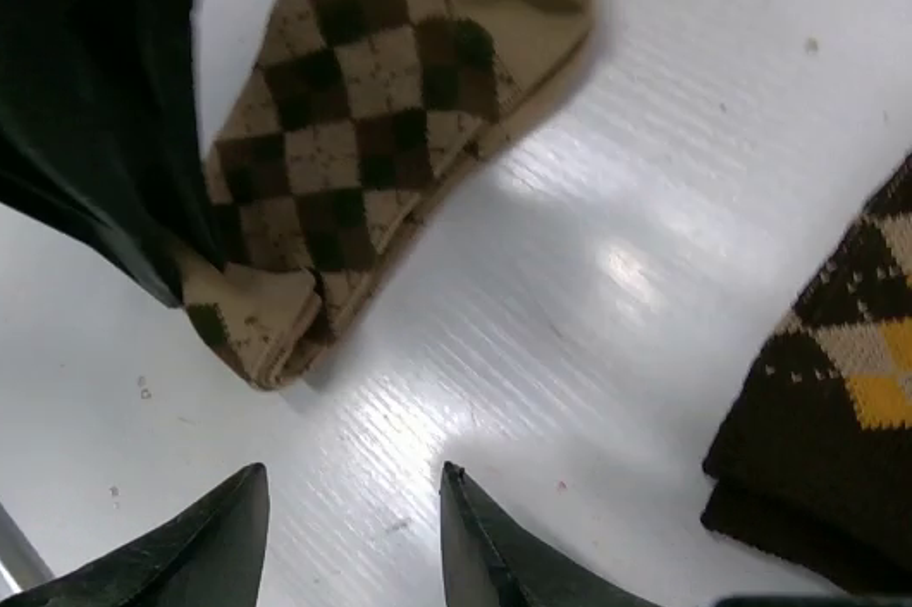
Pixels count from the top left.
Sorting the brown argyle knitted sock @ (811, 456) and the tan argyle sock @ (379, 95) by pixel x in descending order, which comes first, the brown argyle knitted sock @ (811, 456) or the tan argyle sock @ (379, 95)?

The brown argyle knitted sock

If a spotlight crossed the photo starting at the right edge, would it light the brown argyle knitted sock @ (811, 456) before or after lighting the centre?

Before

